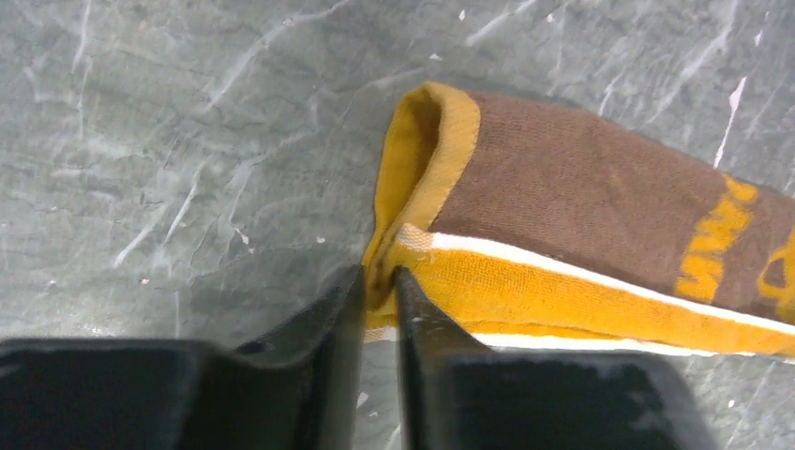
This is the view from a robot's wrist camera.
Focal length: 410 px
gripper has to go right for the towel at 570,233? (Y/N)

Y

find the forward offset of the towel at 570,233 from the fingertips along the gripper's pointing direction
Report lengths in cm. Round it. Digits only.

4

